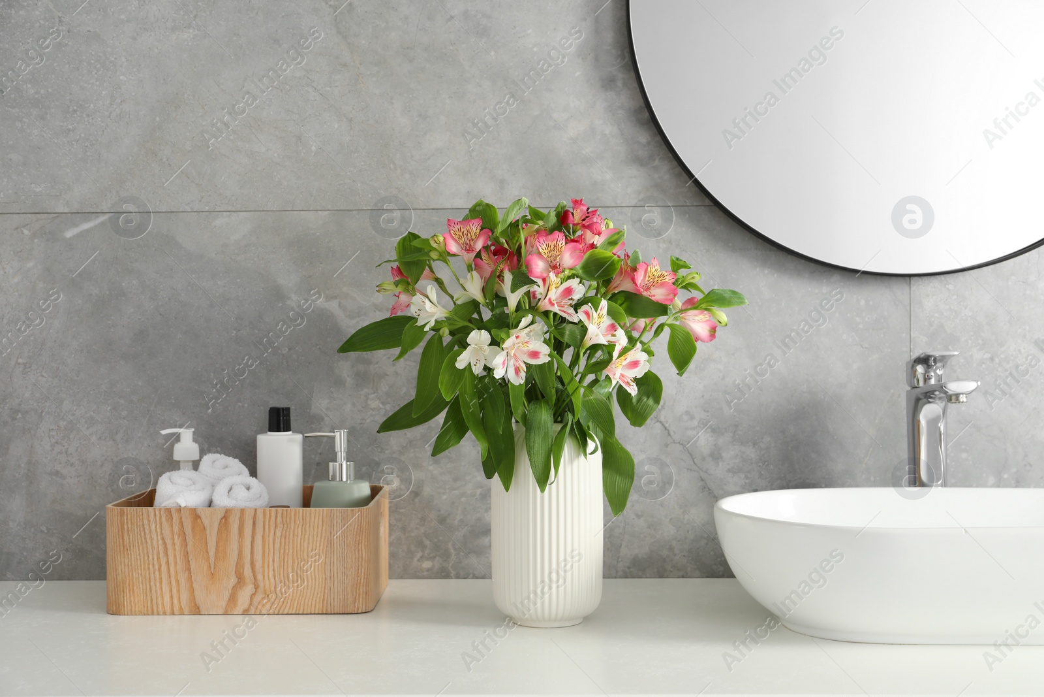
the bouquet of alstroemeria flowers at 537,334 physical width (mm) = 339
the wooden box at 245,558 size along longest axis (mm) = 285
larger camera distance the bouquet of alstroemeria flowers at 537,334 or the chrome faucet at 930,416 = chrome faucet
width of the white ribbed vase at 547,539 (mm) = 106
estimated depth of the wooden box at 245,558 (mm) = 1006
